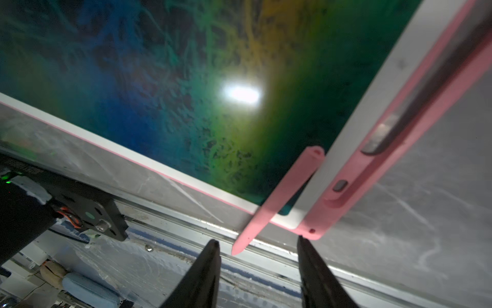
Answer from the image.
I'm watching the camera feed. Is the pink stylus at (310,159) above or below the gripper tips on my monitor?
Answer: Above
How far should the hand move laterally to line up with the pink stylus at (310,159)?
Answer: Right by 2.7 cm
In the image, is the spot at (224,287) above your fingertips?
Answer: No
